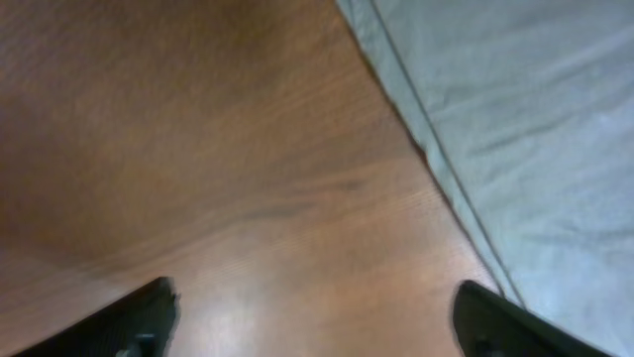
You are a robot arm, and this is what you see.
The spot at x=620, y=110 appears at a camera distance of 6.9 in.
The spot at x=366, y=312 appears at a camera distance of 10.0 in.
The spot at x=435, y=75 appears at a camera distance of 7.3 in.
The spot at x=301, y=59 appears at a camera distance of 7.6 in.
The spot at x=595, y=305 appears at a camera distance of 8.7 in.
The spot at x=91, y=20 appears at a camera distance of 8.0 in.
